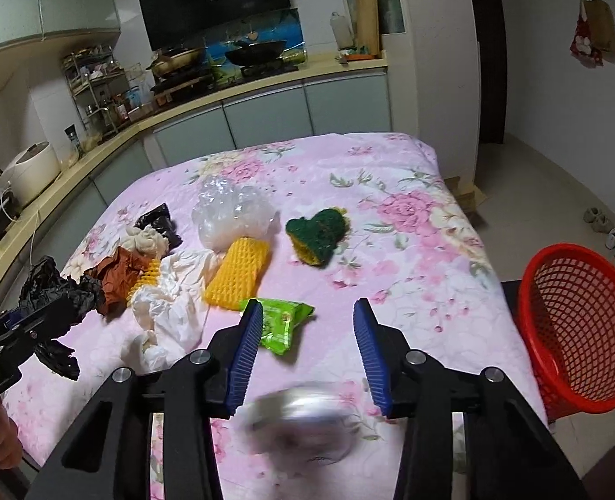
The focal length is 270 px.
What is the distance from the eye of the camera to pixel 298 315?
0.206m

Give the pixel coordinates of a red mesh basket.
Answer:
[583,326]

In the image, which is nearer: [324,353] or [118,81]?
[324,353]

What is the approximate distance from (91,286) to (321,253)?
0.199 m

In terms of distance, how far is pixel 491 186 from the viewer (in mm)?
1367

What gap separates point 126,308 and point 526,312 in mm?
416

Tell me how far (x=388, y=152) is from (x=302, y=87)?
0.810 meters

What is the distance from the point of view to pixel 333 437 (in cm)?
14.2

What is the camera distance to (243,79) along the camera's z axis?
109.9cm

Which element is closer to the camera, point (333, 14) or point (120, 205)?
point (120, 205)

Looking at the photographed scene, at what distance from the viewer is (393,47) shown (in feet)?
2.675

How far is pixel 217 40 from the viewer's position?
3.872 ft

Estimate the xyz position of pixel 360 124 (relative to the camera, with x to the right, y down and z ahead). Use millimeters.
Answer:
(244, -578, 1138)

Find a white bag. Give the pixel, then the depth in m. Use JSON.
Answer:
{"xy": [170, 304], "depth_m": 0.225}

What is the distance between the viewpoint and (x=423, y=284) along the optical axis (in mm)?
213

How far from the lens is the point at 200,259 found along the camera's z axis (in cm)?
26.3

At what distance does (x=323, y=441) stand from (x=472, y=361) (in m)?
0.115

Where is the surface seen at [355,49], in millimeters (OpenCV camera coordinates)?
(277, -1142, 1219)
